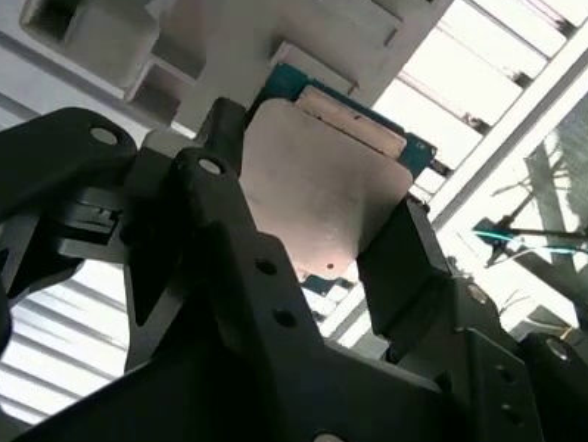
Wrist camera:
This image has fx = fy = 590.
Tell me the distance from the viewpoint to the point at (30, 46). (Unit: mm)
365 millimetres or so.
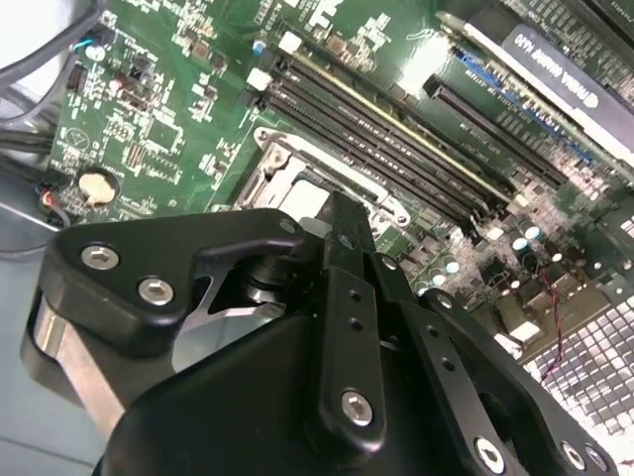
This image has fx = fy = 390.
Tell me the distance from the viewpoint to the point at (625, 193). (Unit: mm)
222 millimetres or so.
